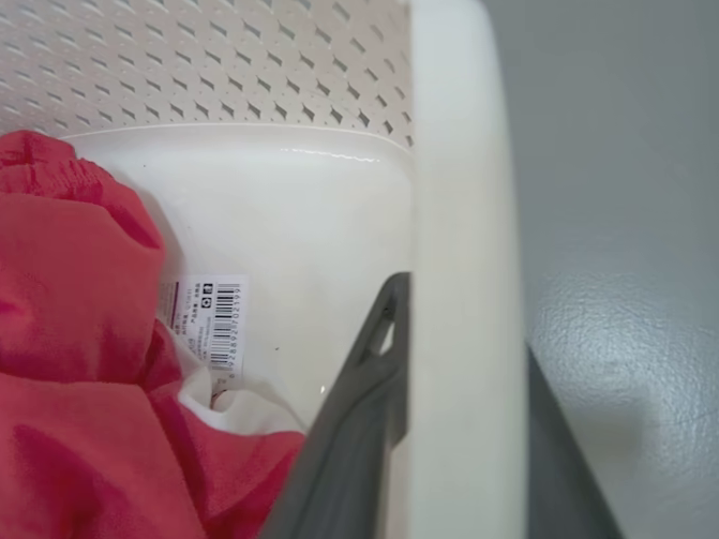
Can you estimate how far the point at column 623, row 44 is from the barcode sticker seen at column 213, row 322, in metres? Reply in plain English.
The straight-line distance between the barcode sticker seen at column 213, row 322 and the point at column 623, row 44 is 0.198 metres.
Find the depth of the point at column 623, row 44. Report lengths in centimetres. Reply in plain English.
The z-distance from the camera to the point at column 623, row 44 is 20.1 centimetres.
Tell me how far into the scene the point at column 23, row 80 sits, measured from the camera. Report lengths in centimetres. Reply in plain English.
In camera coordinates, the point at column 23, row 80 has a depth of 19.7 centimetres.
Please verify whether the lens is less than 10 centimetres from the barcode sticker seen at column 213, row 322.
No.
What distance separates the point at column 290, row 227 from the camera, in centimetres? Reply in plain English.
Measured from the camera, the point at column 290, row 227 is 21.2 centimetres away.
